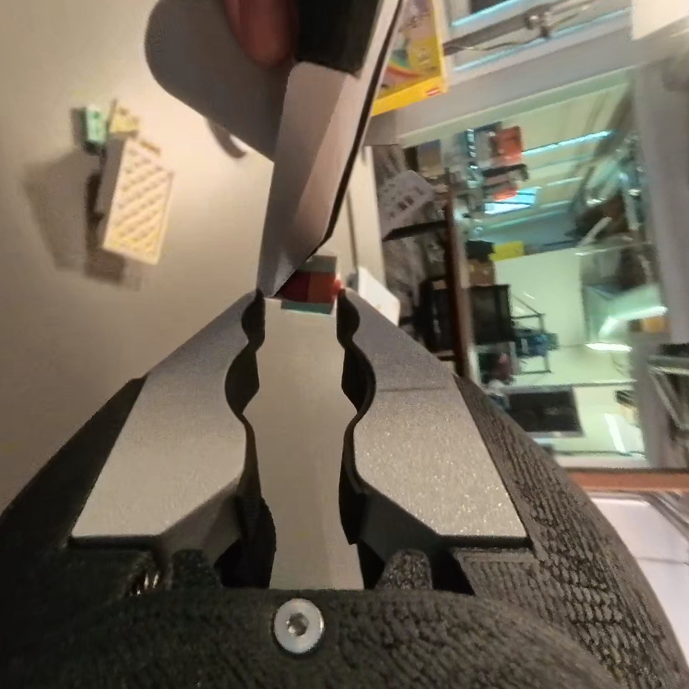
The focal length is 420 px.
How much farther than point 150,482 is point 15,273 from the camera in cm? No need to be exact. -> How much farther point 15,273 is than point 150,482 from the camera: 8 centimetres.
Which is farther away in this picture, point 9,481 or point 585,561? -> Between point 9,481 and point 585,561, the greater distance from the camera belongs to point 9,481.
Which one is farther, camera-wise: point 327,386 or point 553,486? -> Out of point 327,386 and point 553,486, the one further from the camera is point 327,386.
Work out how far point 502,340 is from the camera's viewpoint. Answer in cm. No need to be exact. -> Point 502,340 is at a depth of 327 centimetres.
